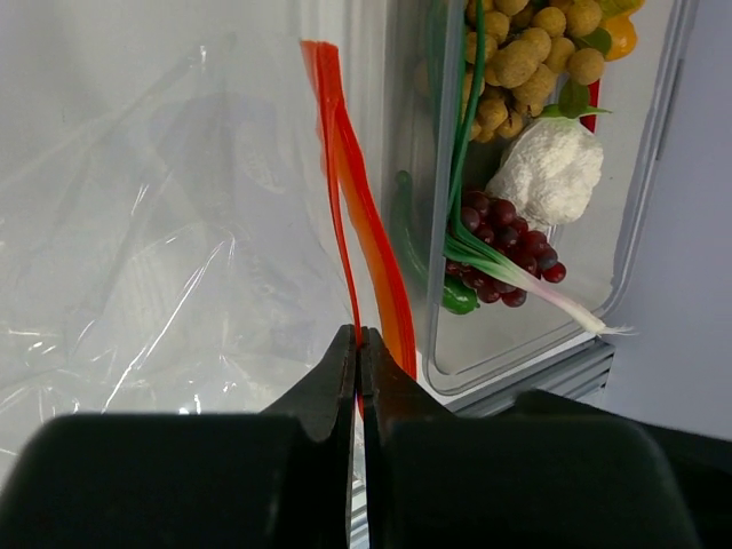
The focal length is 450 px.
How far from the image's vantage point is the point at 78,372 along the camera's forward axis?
0.260 m

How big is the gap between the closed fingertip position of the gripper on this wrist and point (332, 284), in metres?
0.208

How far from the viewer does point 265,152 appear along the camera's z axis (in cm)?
29.1

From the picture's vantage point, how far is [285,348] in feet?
1.133

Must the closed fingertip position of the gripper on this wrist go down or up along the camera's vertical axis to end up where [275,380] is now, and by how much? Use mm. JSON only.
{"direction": "down", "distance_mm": 60}

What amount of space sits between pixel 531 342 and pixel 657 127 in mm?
245

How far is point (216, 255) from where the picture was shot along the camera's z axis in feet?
0.953

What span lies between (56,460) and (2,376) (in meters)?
0.275

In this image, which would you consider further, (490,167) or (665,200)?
(665,200)

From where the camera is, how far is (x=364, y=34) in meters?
0.308

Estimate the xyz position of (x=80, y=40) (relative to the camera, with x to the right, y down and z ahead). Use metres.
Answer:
(-0.141, -0.117, 0.217)

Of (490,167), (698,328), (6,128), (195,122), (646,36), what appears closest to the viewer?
(6,128)

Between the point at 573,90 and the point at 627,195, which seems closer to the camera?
the point at 573,90

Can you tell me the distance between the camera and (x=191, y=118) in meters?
0.258

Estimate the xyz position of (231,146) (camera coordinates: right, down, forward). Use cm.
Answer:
(-8.5, -8.2, 27.6)

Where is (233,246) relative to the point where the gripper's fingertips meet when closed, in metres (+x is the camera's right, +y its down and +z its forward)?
(-0.087, -0.041, 0.147)

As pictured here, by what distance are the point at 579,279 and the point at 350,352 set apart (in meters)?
0.463

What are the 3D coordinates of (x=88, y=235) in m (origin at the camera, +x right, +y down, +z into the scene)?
(-0.154, -0.024, 0.243)

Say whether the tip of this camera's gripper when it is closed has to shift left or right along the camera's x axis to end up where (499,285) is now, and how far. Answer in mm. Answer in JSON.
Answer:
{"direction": "right", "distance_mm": 107}

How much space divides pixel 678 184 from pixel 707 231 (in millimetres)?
77

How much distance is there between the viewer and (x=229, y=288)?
30.3 cm

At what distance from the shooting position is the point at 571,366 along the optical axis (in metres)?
0.684

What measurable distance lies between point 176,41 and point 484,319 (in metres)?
0.338

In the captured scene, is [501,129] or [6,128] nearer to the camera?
[6,128]

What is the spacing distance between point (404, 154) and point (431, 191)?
58mm

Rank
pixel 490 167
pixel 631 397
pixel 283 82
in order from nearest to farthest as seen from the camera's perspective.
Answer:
pixel 283 82 → pixel 490 167 → pixel 631 397

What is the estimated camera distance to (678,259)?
65.4 centimetres
